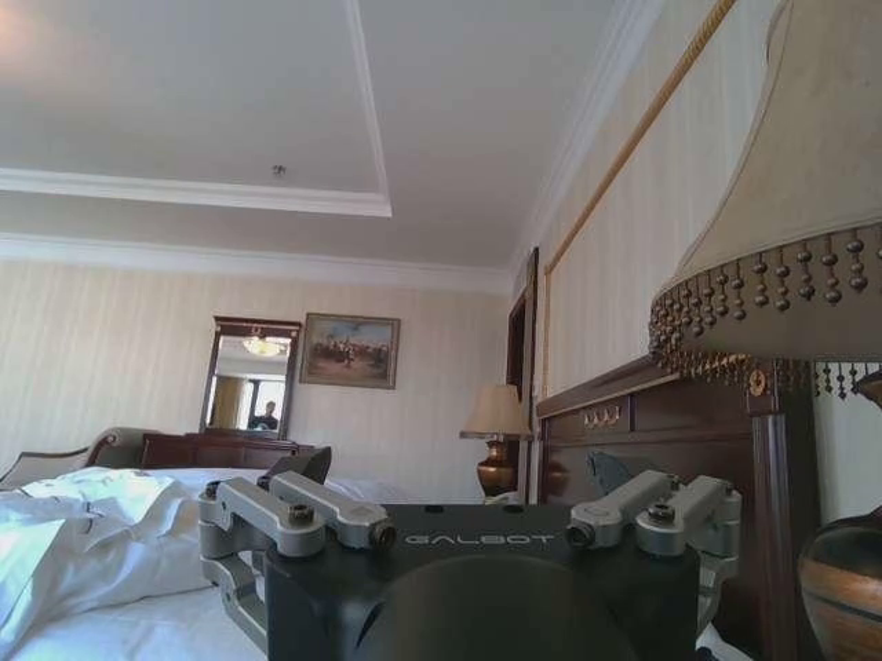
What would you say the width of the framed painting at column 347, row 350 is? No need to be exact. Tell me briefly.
In reality, the framed painting at column 347, row 350 is 30 inches wide.
